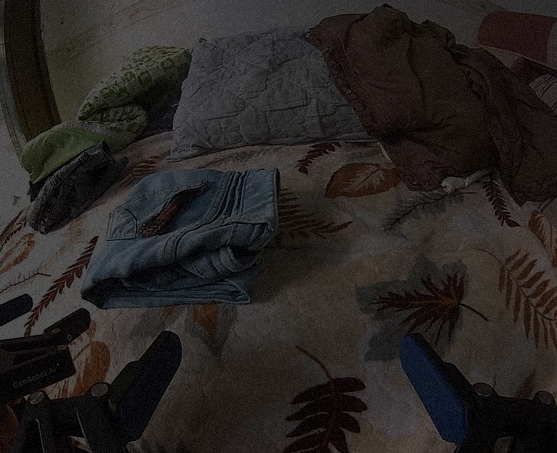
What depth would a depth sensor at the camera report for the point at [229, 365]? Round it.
8 in
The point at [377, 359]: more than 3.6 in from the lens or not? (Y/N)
Y
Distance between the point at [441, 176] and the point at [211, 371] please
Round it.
18 in
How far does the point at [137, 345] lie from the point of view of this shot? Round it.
8 in
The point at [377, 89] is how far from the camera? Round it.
16 in
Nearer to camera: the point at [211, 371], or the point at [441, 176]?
the point at [211, 371]
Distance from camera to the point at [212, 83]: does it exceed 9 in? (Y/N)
Y
